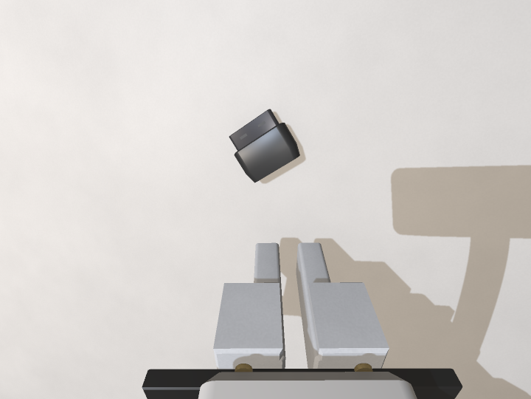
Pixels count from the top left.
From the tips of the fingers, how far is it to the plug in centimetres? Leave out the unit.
5.6
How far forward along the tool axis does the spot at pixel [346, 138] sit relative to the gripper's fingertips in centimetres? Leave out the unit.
2.6
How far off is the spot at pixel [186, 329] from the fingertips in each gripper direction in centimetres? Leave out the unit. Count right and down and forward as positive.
(-6.5, 7.6, 1.3)
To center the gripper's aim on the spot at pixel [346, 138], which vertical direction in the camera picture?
up
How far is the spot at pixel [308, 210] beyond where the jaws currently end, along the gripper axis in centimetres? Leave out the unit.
2.0
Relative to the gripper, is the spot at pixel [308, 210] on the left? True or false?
False.
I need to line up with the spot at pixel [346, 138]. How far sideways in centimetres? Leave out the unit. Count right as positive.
2.8
